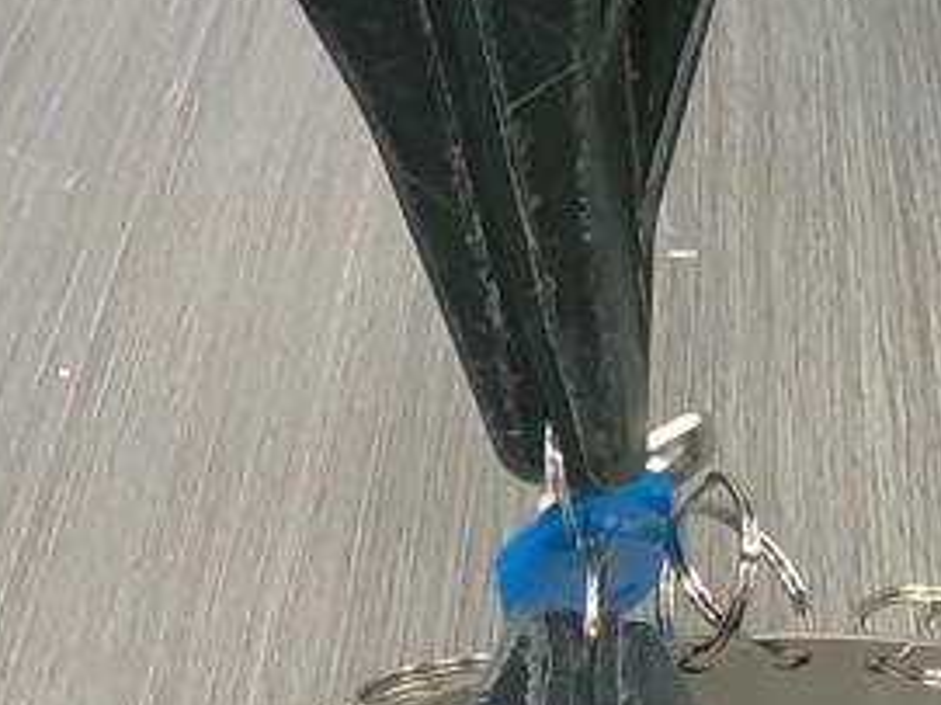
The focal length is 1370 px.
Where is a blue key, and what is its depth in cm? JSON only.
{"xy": [630, 522], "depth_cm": 14.6}
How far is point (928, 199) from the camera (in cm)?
37.8
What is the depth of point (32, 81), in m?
0.521
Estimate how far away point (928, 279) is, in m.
0.361
